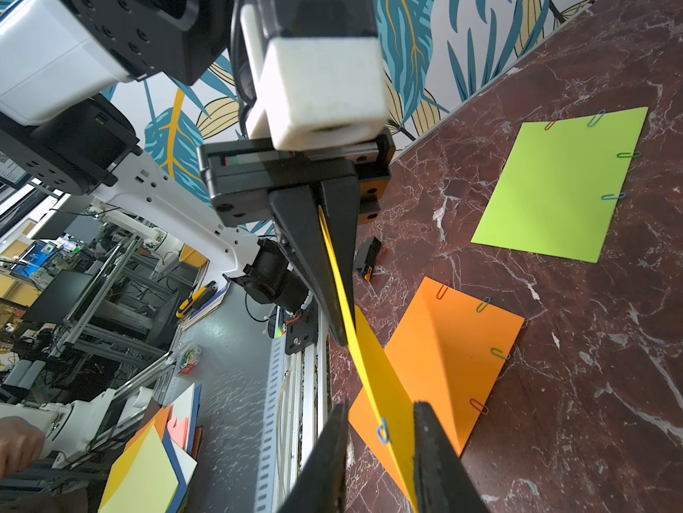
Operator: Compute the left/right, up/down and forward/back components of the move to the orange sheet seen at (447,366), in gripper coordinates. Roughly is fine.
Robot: 0.08 m right, 0.18 m down, 0.19 m forward
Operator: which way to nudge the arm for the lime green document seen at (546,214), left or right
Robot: right
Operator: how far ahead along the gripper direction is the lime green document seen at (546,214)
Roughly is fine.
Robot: 0.28 m
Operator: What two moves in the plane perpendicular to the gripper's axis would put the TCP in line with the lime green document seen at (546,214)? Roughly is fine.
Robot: 0.21 m right, 0.03 m down
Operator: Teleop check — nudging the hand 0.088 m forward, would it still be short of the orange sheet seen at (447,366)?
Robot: yes
